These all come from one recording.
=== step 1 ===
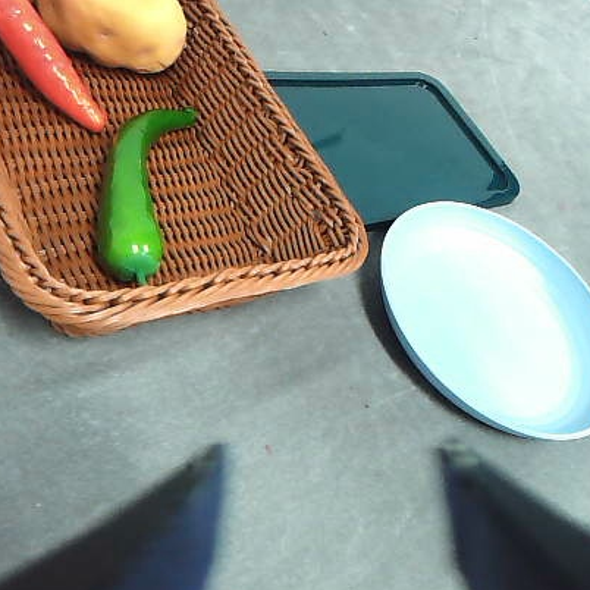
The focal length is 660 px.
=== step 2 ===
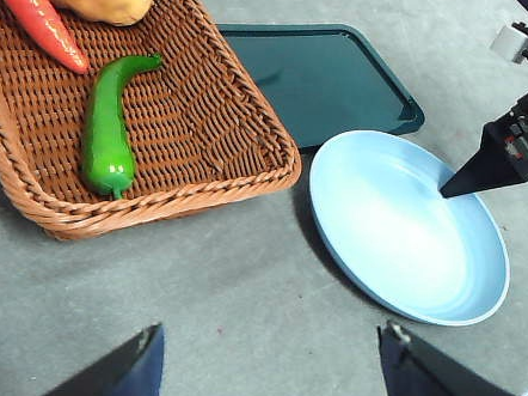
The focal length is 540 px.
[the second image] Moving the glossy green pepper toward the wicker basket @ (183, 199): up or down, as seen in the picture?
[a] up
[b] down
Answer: [b]
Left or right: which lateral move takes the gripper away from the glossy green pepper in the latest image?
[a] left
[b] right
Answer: [b]
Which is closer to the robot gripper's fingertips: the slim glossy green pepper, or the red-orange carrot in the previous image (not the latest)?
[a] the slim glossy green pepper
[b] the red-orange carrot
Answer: [a]
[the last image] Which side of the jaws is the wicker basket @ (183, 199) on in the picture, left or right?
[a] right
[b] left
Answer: [b]
